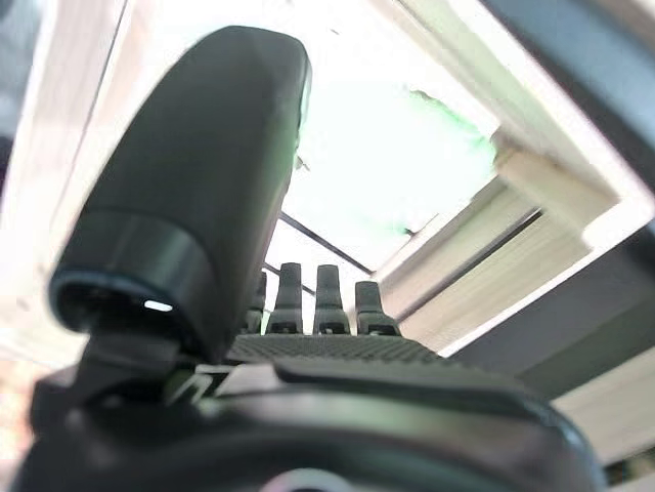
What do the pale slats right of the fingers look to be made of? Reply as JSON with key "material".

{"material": "wood"}

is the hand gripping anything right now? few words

no, nothing visible in its grip

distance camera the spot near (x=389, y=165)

0.320 metres, roughly.

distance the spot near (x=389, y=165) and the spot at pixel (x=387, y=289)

Looks like 0.161 metres.

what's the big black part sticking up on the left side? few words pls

the robot hand's thumb

